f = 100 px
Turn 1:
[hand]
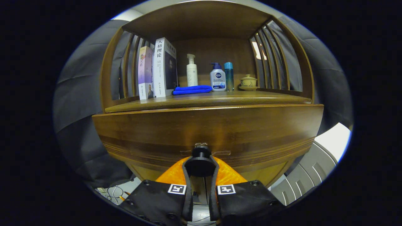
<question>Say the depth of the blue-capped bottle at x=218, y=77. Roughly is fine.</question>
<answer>It's about 36 cm away.</answer>
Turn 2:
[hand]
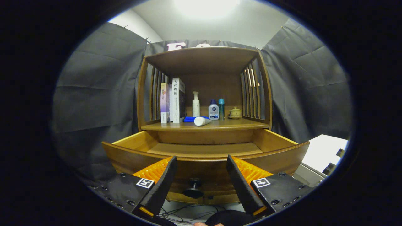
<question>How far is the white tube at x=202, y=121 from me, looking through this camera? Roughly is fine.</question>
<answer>Depth: 39 cm.</answer>
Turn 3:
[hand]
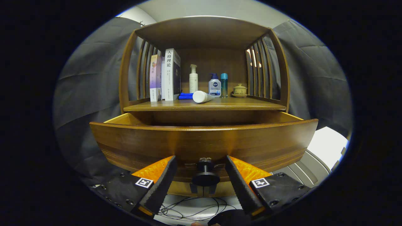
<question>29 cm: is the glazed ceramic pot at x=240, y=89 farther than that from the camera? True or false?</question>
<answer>True</answer>
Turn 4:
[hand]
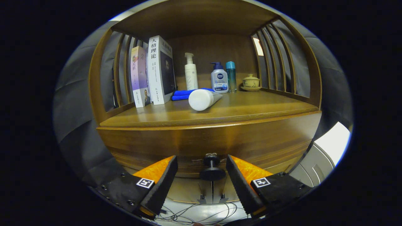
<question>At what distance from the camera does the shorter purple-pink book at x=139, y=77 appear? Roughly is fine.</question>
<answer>24 cm from the camera.</answer>
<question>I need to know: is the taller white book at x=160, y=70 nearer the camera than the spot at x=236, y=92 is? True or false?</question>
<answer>True</answer>
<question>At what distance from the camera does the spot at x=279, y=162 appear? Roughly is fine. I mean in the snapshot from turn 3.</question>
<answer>Around 15 cm.</answer>
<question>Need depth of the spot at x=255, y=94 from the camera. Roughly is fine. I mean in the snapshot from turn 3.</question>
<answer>Approximately 47 cm.</answer>
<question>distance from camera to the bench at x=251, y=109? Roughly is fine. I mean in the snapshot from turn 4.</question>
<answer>Roughly 16 cm from the viewpoint.</answer>
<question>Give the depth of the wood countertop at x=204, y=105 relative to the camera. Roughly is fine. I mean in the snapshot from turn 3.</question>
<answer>Somewhere near 26 cm.</answer>
